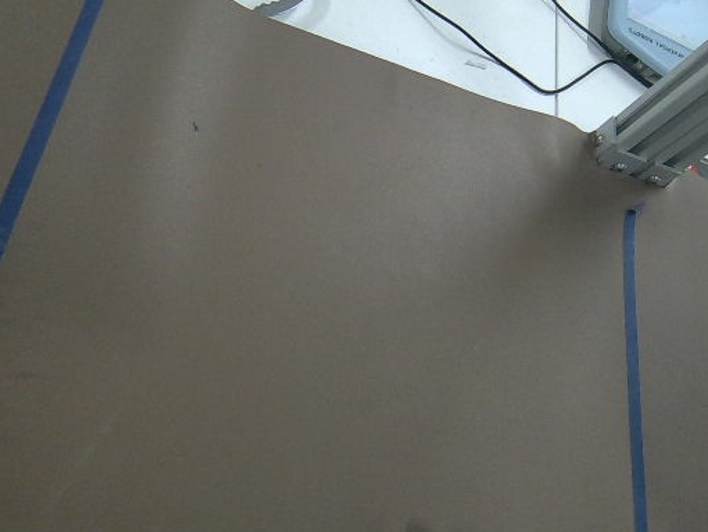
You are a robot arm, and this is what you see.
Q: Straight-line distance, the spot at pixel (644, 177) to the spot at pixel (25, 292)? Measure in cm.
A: 43.5
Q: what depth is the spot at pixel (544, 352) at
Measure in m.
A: 0.419
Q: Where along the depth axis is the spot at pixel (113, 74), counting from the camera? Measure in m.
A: 0.393
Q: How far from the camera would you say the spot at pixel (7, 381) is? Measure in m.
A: 0.312
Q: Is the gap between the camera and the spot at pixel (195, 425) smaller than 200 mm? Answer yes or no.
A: No.
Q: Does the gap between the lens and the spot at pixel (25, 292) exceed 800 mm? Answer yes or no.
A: No.
